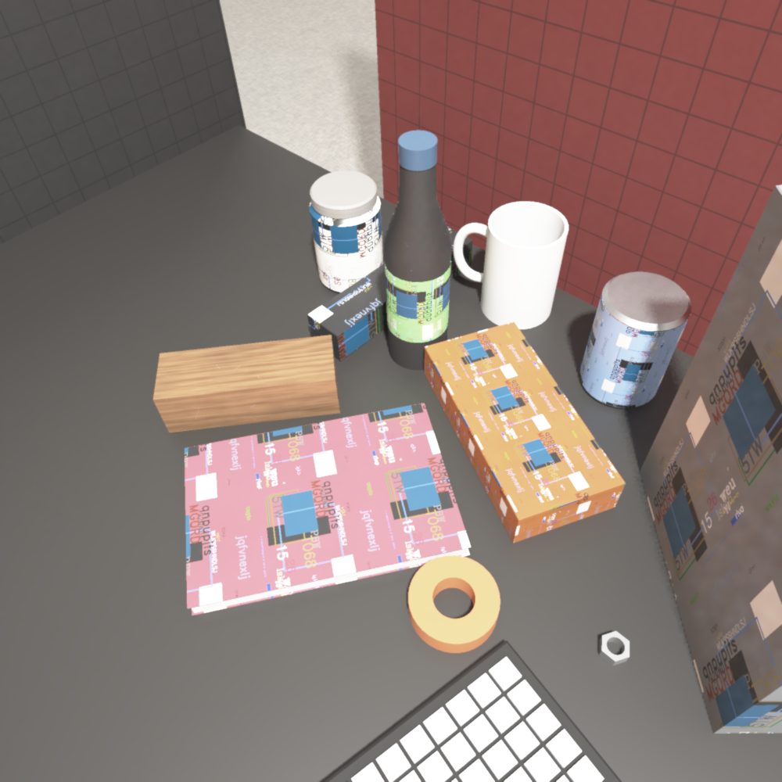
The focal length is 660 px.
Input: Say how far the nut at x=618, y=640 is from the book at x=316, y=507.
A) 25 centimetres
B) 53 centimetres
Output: A
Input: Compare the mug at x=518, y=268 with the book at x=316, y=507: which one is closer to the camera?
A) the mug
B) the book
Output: B
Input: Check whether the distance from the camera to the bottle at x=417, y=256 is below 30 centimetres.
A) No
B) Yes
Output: A
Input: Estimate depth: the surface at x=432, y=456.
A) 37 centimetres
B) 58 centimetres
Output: B
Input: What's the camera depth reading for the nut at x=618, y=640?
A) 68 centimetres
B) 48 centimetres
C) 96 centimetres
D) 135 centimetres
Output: B
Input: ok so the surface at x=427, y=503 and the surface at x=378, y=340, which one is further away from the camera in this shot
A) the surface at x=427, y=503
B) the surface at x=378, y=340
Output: B
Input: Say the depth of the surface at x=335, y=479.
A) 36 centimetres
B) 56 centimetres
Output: B
